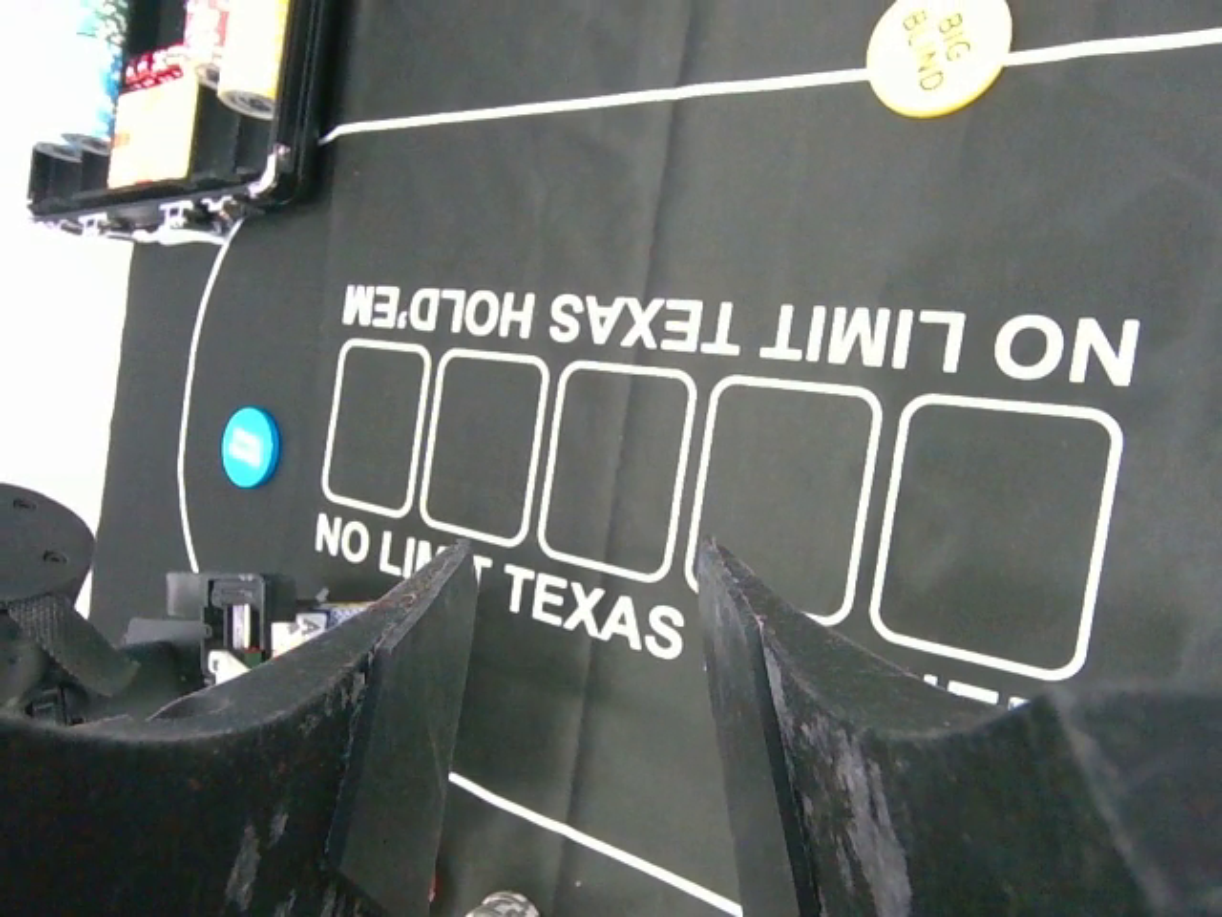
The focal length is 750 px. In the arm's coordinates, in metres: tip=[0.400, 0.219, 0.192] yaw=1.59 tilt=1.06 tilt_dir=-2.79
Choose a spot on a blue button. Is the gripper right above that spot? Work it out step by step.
Blue button: at (252, 438)
Where the gripper would land: (819, 549)
Error right in the image ≈ -0.350 m
Error up in the image ≈ 0.071 m
Image right, in the arm's axes = (cos(yaw), sin(yaw)) = (cos(1.59), sin(1.59)) = (-0.019, 1.000)
Image up, in the arm's axes = (-sin(yaw), cos(yaw)) = (-1.000, -0.019)
Move = error right × image right + error up × image up = -0.350 × (-0.019, 1.000) + 0.071 × (-1.000, -0.019) = (-0.064, -0.351) m
Target = tip + move = (0.400, 0.219) + (-0.064, -0.351) = (0.336, -0.132) m
Length of the move = √((-0.064)² + (-0.351)²) = 0.357 m
Lined up (within 0.02 m)? 0.357 ≥ 0.02, so no
